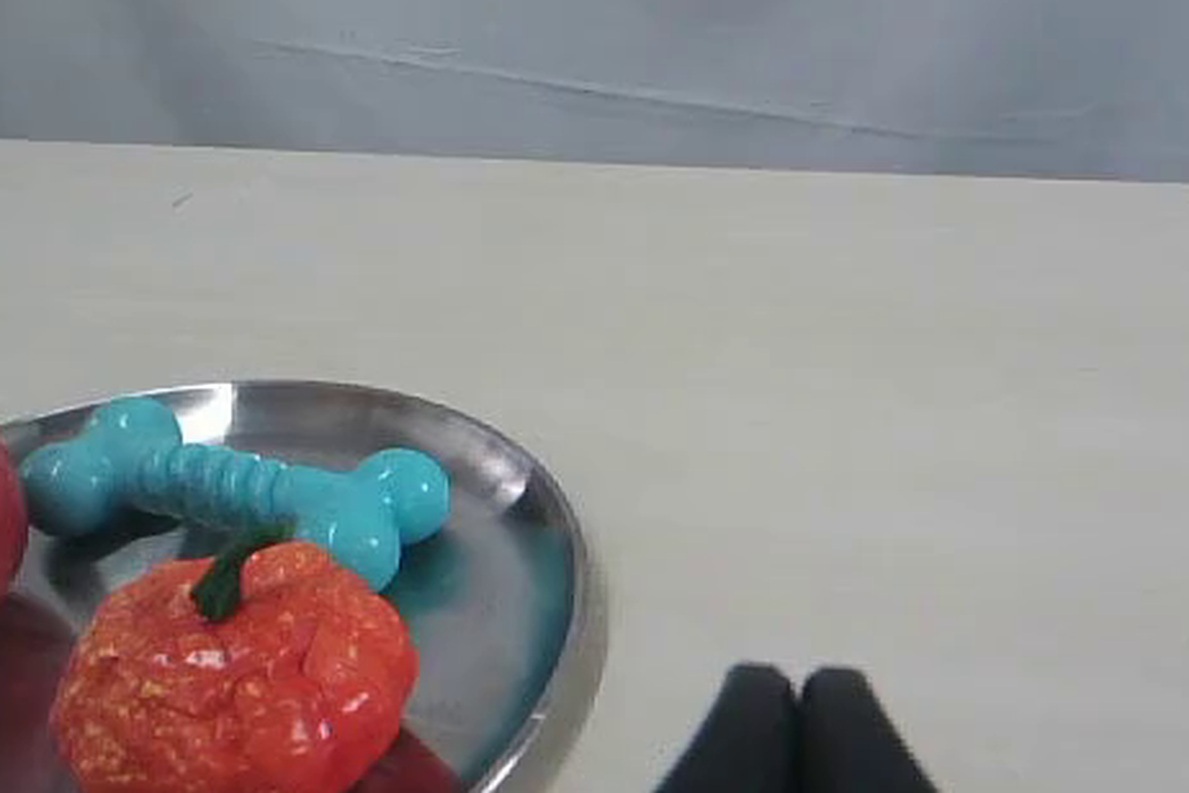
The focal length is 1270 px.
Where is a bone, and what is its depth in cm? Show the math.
Pixel: (235, 493)
Endpoints: (25, 454), (444, 524)
Apparent size = √((444 - 25)² + (524 - 454)²) = 425 px
Real size ≈ 13.9 cm
Depth = focal length · real size / apparent size = 1270 · 13.9 / 425 = 41.5 cm
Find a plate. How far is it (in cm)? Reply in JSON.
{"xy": [526, 611], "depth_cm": 38.5}
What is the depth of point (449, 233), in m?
0.62
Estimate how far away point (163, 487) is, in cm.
41.3
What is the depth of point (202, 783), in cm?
29.5
